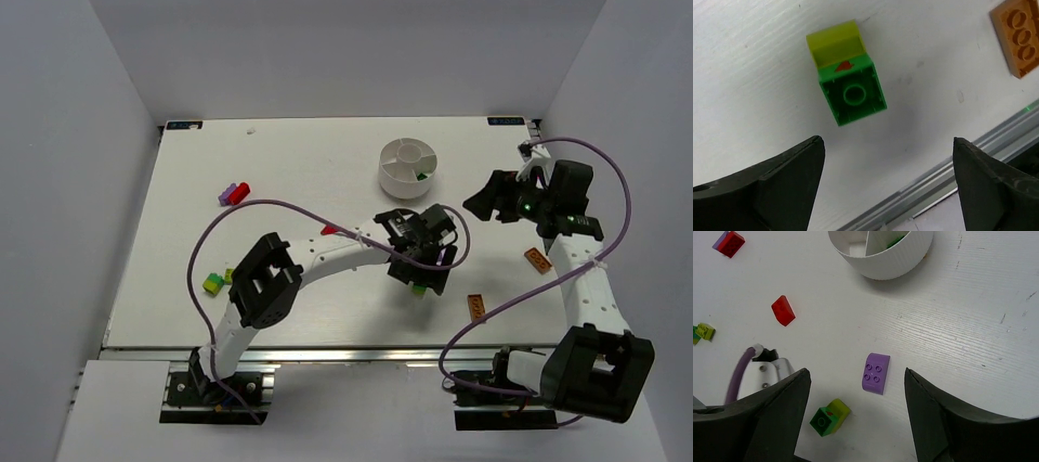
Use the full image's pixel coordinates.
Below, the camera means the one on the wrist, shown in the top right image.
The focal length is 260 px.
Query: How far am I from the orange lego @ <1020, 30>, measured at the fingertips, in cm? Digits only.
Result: 13.8
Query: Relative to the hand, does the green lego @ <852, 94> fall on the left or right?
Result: left
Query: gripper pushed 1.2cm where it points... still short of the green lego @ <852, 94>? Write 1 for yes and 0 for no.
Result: 1
